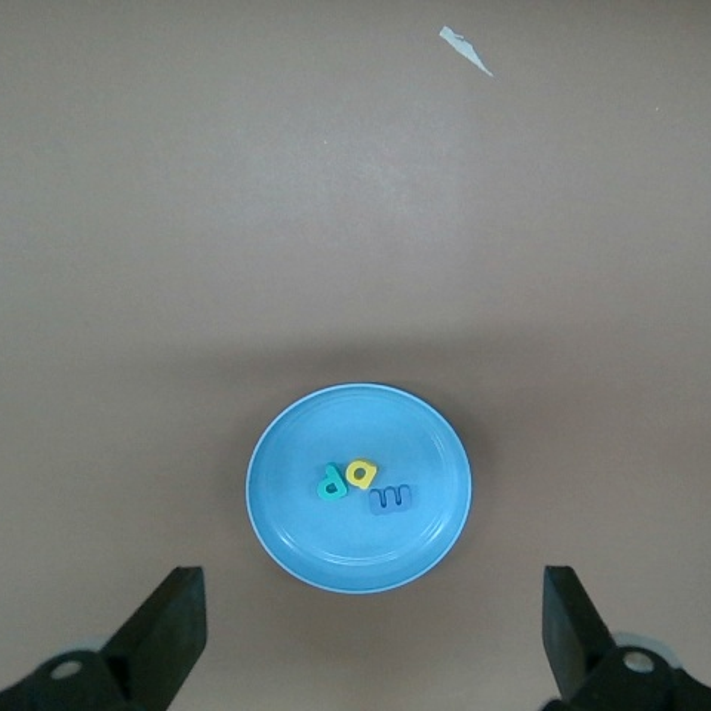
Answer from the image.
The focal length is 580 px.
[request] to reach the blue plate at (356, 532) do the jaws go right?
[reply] nope
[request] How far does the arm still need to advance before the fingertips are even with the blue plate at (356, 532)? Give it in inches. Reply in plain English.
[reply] Depth-wise, along the approach, the blue plate at (356, 532) lies in front of the fingers by 14.1in.
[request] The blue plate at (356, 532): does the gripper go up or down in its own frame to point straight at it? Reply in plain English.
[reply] For pointing at the blue plate at (356, 532), the required vertical shift in the gripper's own frame is down.
